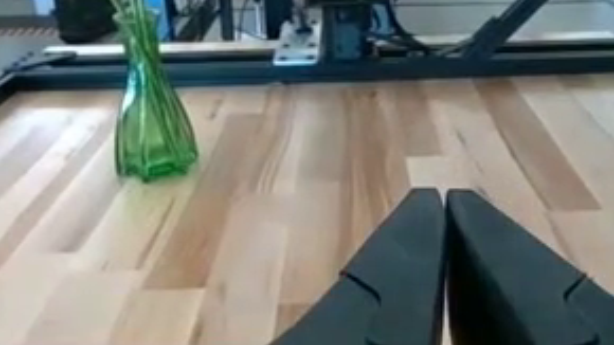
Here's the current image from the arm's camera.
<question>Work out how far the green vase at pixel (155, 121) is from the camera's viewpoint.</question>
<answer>55.5 cm.</answer>
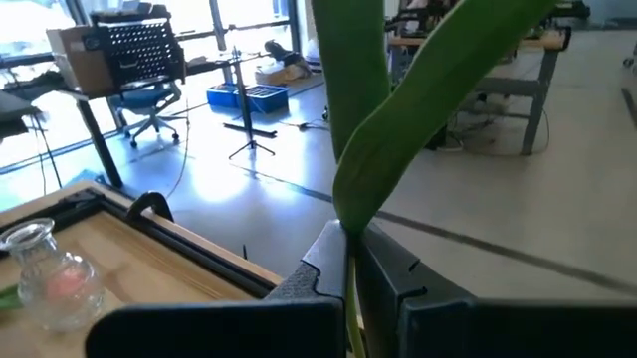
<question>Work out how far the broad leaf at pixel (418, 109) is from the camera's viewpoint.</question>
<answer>8.4 cm.</answer>
